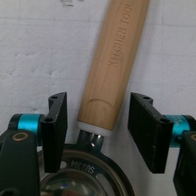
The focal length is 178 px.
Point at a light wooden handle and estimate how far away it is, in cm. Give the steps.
Location: (113, 64)
Opposite edges: (93, 58), (131, 69)
Apparent size = √((131 - 93)² + (69 - 58)²) = 40 px
Real size ≈ 2.3 cm
Distance = focal length × real size / apparent size = 178 × 2.3 / 40 = 10.2 cm
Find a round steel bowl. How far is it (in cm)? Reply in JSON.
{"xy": [84, 179], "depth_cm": 9.8}
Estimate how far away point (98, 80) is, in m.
0.10
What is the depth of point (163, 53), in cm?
11.5
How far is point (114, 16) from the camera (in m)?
0.10
